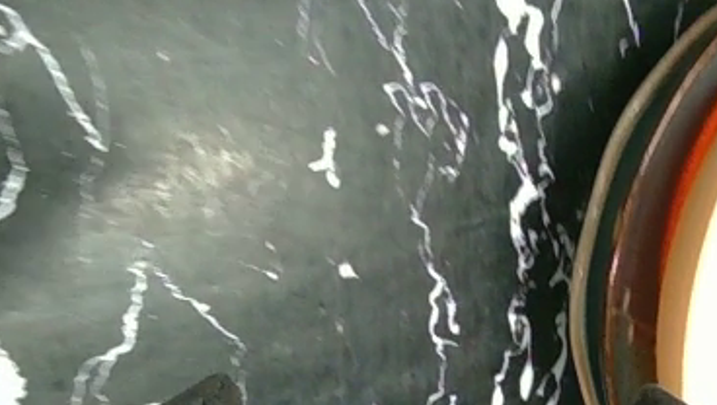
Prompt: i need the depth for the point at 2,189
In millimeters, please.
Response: 197

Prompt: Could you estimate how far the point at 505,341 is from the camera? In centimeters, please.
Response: 30.0

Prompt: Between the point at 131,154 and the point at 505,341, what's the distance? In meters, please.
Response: 0.152

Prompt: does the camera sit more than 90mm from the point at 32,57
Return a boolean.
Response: True

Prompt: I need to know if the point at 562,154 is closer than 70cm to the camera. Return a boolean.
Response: True

